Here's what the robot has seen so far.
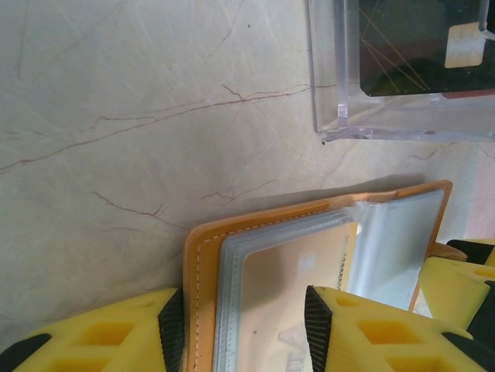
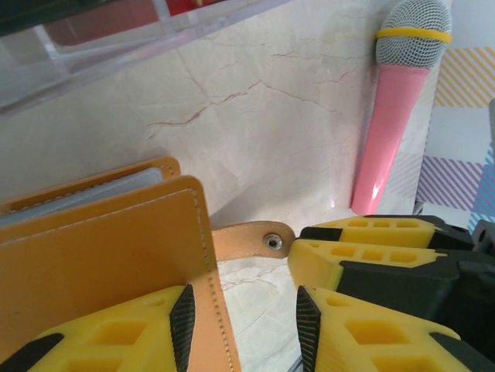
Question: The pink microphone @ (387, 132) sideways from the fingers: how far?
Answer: 4.8 inches to the right

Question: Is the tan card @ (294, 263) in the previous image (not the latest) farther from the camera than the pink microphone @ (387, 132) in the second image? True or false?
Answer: false

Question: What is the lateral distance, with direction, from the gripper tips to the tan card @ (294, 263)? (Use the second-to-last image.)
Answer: 0.6 inches to the right

